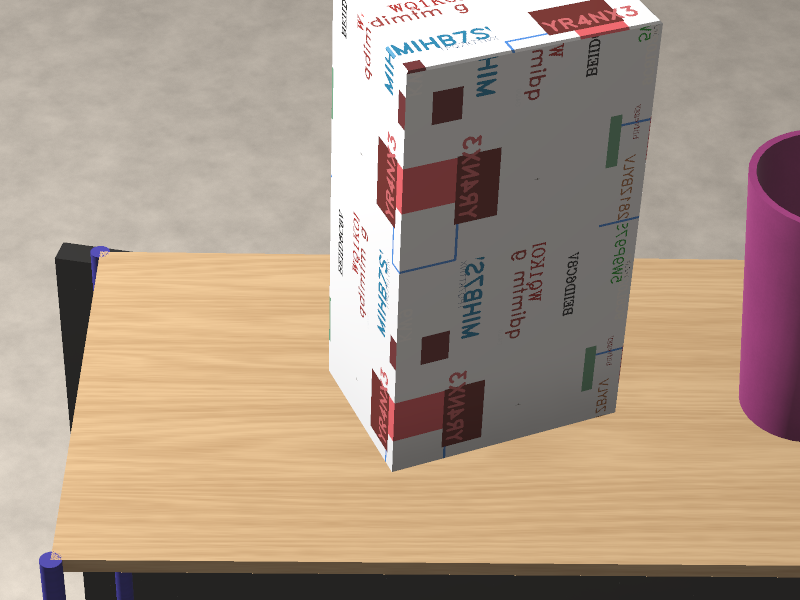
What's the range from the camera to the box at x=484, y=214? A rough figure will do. 737 millimeters.
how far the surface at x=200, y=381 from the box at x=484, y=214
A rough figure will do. 161 millimeters.
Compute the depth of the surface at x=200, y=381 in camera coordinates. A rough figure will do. 836 millimeters.
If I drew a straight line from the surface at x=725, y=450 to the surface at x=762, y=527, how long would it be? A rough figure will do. 44 millimeters.
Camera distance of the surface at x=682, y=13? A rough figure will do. 3347 millimeters.
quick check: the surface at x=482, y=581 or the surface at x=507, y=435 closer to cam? The surface at x=507, y=435.
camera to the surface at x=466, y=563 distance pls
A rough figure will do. 759 millimeters.
